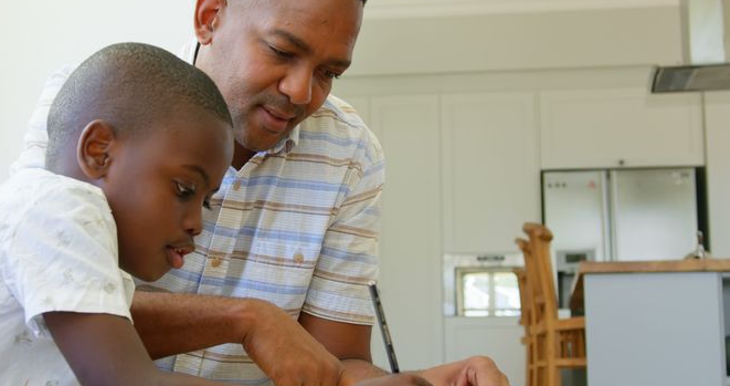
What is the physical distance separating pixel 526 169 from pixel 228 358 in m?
6.03

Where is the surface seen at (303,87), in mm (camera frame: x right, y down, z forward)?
(-76, -129, 1405)

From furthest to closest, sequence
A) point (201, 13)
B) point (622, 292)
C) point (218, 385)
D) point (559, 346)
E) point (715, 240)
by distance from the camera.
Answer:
point (715, 240)
point (559, 346)
point (622, 292)
point (201, 13)
point (218, 385)

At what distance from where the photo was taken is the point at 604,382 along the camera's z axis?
13.6 ft

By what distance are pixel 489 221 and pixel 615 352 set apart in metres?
3.26

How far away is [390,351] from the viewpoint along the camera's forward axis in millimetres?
1413

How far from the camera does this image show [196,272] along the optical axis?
151 centimetres

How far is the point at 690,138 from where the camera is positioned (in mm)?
7299

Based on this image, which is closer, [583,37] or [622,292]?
[622,292]

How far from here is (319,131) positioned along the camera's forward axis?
1.61 meters

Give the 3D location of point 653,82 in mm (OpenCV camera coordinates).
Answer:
(1295, -497, 5208)

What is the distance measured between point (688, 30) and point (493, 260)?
2.80 metres

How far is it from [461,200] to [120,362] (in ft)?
21.9

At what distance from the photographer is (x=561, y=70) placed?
24.7 ft

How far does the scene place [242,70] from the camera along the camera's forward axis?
4.76 ft

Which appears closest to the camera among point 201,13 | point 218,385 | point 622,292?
point 218,385

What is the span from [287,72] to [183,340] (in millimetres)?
392

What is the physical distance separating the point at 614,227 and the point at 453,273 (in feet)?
3.47

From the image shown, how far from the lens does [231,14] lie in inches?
59.5

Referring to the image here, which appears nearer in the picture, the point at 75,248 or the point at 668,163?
the point at 75,248

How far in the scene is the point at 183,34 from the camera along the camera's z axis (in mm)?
2673

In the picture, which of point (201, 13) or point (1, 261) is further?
point (201, 13)

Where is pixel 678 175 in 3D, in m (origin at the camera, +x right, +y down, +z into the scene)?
(1.95, -0.11, 7.22)
